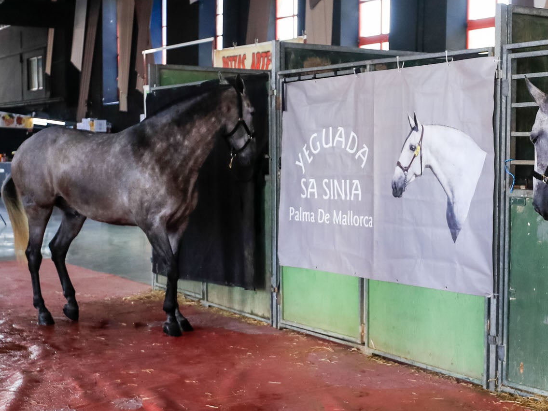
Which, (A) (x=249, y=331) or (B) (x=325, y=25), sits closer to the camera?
(A) (x=249, y=331)

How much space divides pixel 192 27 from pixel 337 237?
1085cm

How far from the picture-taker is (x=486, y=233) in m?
4.47

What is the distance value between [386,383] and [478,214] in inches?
44.9

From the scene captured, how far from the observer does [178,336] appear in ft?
20.3

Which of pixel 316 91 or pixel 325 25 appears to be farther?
pixel 325 25

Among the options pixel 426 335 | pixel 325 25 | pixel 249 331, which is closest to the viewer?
pixel 426 335

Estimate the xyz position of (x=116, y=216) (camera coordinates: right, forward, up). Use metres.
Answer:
(-1.24, 6.74, -0.10)

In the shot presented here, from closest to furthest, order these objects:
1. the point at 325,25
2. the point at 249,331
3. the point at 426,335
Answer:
the point at 426,335 < the point at 249,331 < the point at 325,25

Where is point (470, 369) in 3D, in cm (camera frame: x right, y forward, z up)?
(116, 475, -96)

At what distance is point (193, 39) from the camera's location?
15767 millimetres

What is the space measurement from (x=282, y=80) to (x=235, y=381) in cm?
245

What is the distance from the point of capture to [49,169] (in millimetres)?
7074

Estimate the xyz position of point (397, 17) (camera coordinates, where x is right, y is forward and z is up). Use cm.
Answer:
(162, 1073, 242)

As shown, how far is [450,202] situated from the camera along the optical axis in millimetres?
4670

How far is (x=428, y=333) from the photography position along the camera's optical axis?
16.7 ft

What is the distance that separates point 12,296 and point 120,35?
10403 mm

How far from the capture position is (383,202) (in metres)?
5.14

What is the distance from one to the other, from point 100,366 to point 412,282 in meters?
2.05

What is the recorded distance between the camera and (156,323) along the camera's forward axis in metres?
6.69

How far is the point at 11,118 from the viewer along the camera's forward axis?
1547 cm

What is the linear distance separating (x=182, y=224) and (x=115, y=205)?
563 mm
